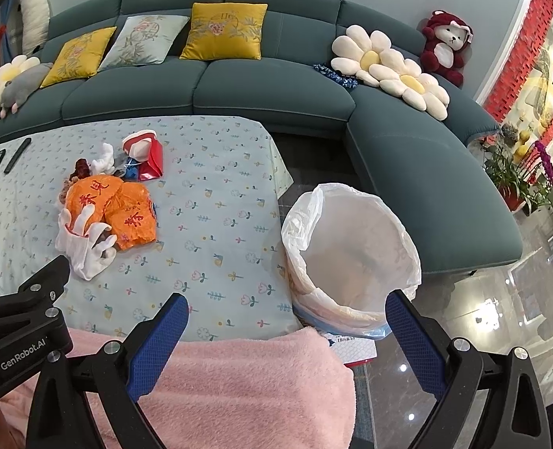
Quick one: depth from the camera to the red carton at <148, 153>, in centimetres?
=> 43.7 centimetres.
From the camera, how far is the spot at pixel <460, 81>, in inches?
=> 47.0 inches.
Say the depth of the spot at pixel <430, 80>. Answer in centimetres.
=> 111.1 centimetres.
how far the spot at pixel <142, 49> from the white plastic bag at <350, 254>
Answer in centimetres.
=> 131.1 centimetres.
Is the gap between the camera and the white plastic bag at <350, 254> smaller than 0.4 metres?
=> No.
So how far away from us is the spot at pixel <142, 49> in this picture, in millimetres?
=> 855 millimetres.
